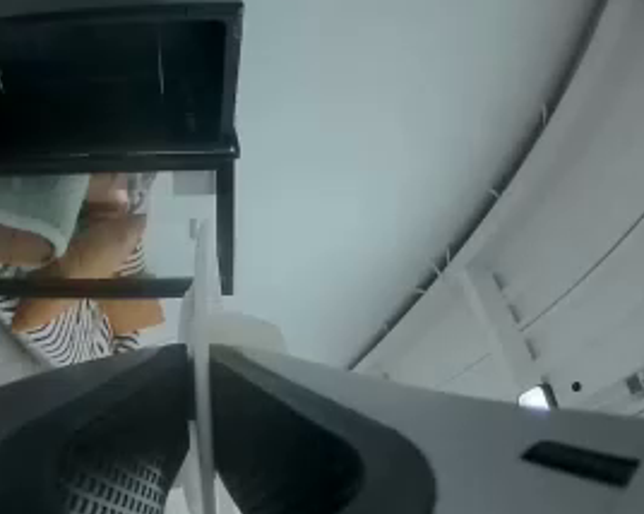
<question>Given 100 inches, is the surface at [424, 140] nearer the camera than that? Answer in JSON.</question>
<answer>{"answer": true}</answer>
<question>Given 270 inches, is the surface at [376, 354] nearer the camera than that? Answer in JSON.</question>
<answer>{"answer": true}</answer>
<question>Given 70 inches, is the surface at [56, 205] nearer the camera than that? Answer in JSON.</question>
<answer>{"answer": true}</answer>
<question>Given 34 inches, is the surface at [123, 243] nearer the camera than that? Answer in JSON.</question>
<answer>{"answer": false}</answer>
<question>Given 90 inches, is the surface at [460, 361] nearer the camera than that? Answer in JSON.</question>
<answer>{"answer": false}</answer>
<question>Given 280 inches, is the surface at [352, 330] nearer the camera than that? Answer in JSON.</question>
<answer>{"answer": true}</answer>
